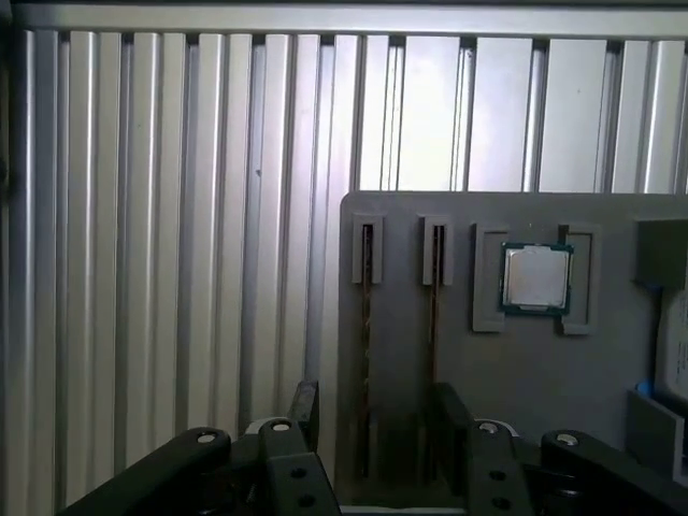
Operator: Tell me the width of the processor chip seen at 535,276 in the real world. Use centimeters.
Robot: Approx. 3.5 cm.
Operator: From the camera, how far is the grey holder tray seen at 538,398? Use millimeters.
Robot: Approx. 235 mm.
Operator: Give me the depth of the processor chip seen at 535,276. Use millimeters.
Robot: Approx. 220 mm.
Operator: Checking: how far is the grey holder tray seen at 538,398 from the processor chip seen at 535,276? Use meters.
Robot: Approx. 0.070 m.
